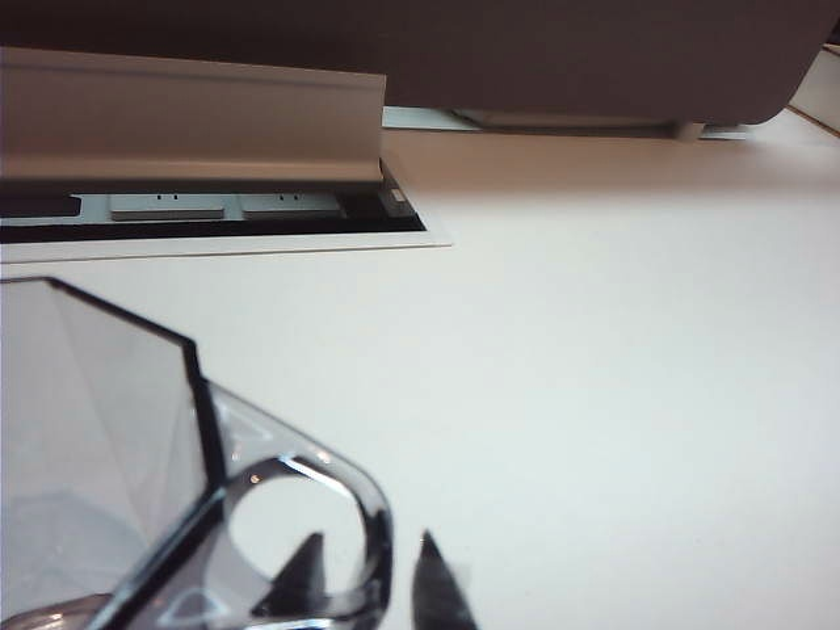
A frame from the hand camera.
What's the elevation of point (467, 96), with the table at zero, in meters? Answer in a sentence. Relative to the table, the height of point (467, 96) is 0.034 m.
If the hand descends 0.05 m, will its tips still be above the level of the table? yes
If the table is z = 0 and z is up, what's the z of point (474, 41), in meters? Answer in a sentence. Measured up from the table, point (474, 41) is at 0.074 m.
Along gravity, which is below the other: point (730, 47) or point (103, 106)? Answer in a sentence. The one that's lower is point (103, 106).
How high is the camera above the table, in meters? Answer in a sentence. The camera is 0.179 m above the table.
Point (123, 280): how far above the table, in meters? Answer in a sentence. Measured up from the table, point (123, 280) is at 0.000 m.
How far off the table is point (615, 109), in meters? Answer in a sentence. Relative to the table, the height of point (615, 109) is 0.030 m.
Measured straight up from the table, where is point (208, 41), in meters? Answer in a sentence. Relative to the table, the height of point (208, 41) is 0.058 m.
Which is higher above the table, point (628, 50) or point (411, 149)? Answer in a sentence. Of point (628, 50) and point (411, 149), point (628, 50) is higher.
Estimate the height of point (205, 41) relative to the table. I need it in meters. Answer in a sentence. Point (205, 41) is 0.058 m above the table.
